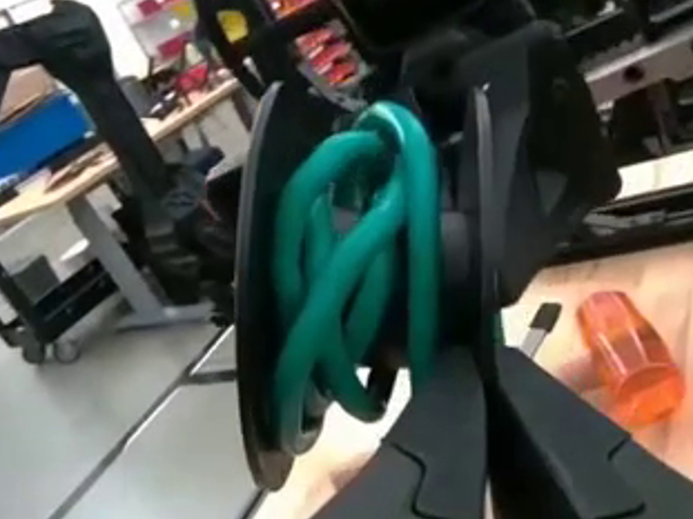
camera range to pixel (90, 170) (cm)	311.8
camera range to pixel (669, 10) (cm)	20.5
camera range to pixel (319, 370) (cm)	11.7
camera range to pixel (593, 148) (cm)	20.9
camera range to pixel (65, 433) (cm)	308.4
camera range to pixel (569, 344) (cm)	51.7
